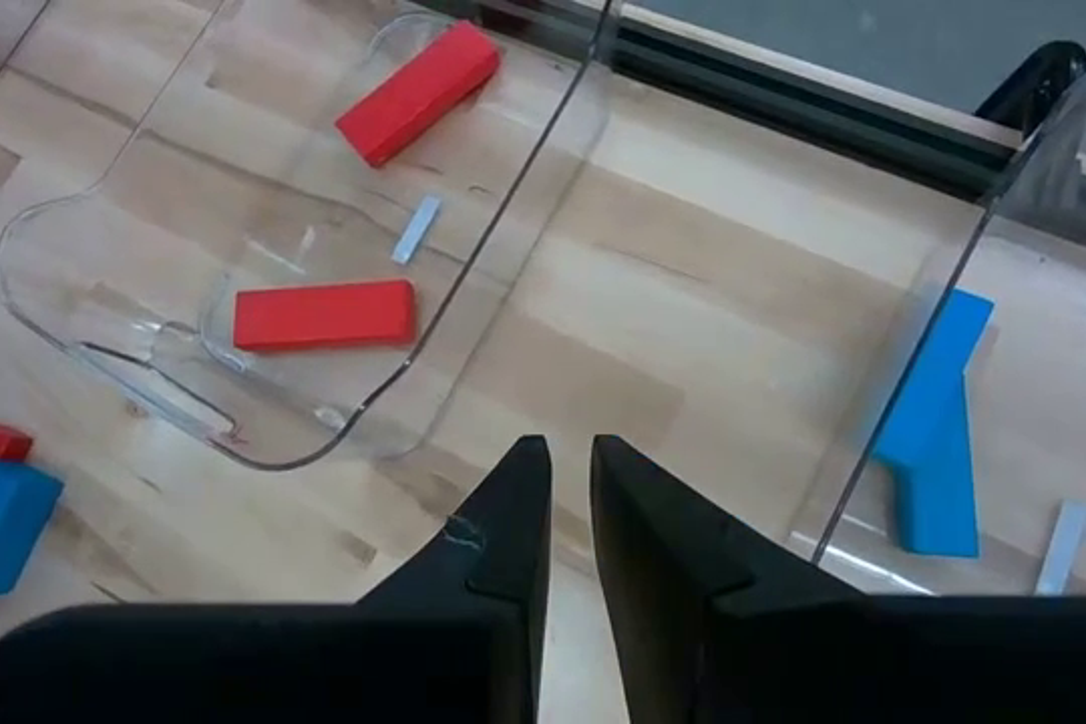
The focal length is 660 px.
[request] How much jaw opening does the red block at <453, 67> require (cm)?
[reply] 3.3 cm
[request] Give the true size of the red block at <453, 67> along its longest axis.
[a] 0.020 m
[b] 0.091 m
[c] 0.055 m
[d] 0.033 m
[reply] [b]
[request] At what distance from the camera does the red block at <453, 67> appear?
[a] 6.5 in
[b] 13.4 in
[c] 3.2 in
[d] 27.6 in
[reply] [b]
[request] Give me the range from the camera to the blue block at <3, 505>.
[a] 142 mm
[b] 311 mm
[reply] [b]
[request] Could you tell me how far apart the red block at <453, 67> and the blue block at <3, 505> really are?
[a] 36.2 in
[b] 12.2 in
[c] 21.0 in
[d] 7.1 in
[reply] [b]
